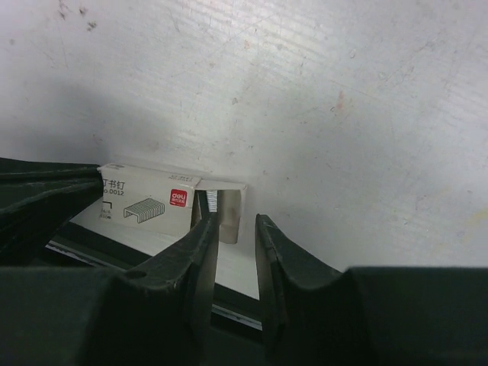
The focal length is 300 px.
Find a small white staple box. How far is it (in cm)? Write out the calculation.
Pixel: (145, 198)
Opposite edges: (164, 232), (173, 173)
Apparent span = sqrt((173 - 164)**2 + (232 - 173)**2) = 60 px
True span ~ 3.2 cm
Distance = focal length * true span / apparent span = 300 * 3.2 / 60 = 16.0 cm
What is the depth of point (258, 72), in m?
0.148
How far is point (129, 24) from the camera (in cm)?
14.8
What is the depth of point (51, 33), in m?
0.153
